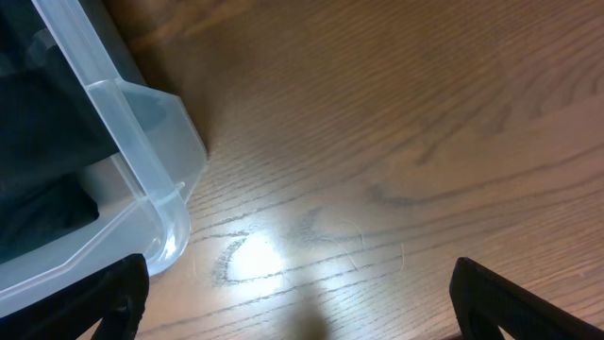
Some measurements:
- the container at 118,183 left or right of hand: Left.
- the container at 118,183 ahead of fingertips along the gripper's axis: 0.17 m.
